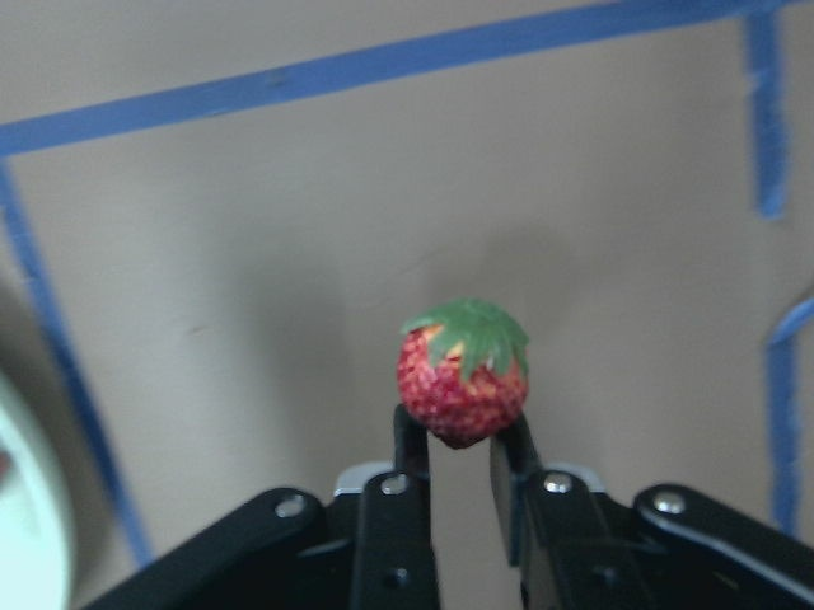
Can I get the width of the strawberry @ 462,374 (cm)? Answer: 3.1
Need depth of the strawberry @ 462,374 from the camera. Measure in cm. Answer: 13.2
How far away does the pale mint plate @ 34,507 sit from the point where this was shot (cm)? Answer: 21.3
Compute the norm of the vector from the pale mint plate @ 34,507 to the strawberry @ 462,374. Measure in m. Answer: 0.178
